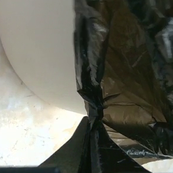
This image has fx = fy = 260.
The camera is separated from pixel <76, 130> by 12.2 centimeters.
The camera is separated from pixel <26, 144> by 28.4 centimeters.
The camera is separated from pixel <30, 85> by 27.2 centimeters.
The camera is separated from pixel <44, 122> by 30.1 centimeters.
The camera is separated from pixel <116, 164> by 8.1 centimeters.
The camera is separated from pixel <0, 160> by 26.5 centimeters.
